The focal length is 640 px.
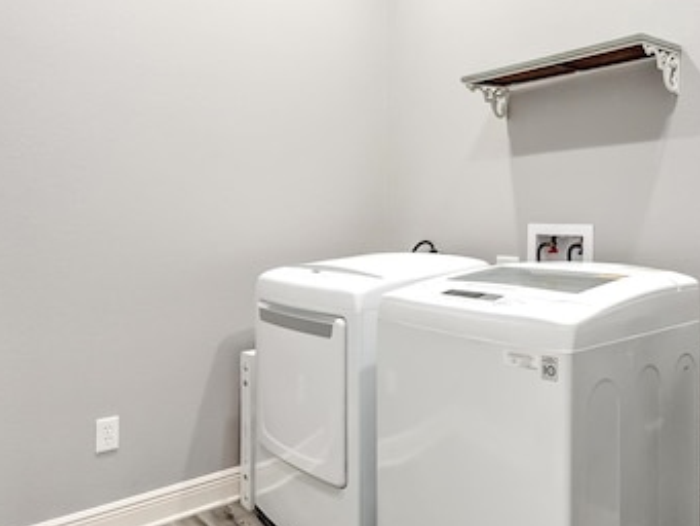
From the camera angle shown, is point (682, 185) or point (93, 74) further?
point (93, 74)

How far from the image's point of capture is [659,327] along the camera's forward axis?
1.48m

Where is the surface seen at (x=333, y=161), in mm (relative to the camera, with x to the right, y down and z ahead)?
(-60, -441, 2753)

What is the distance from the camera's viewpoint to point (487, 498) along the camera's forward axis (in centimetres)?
142

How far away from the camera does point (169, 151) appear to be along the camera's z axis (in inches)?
92.6

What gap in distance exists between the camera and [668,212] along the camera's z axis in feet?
5.88

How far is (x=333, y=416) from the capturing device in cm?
191

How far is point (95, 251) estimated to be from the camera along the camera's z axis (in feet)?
7.36

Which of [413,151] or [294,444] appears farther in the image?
[413,151]

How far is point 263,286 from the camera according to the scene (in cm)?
223

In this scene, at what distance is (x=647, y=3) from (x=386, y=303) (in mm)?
1212

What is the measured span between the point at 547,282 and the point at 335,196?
4.32 feet

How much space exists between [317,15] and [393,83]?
46cm

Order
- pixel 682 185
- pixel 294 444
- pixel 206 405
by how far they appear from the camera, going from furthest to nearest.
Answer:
pixel 206 405
pixel 294 444
pixel 682 185

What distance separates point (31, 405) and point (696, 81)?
2.24 meters

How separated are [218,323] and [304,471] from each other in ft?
2.32

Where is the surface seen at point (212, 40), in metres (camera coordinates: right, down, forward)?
(-0.50, -0.84, 2.42)

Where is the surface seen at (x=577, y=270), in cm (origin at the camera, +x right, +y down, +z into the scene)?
(64, 2, 172)

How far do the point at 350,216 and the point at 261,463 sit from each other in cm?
106

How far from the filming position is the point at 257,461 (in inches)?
92.9

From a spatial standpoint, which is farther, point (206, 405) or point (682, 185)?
point (206, 405)

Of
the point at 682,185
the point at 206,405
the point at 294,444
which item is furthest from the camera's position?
the point at 206,405

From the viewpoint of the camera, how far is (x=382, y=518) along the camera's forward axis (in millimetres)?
1739
